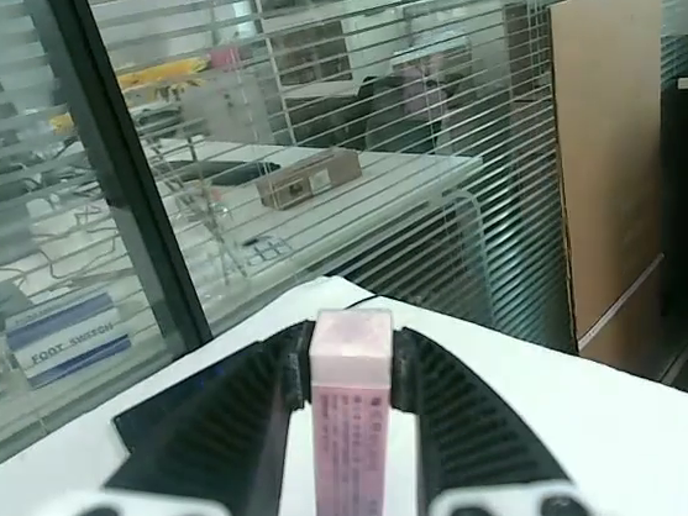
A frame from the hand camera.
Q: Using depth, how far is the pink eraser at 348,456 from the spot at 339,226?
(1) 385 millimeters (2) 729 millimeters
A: (2) 729 millimeters
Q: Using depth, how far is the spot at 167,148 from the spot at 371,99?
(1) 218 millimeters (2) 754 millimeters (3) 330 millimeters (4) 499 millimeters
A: (3) 330 millimeters
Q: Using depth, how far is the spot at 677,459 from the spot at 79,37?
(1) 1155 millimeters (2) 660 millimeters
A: (2) 660 millimeters
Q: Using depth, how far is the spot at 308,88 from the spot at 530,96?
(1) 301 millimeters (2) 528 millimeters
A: (2) 528 millimeters
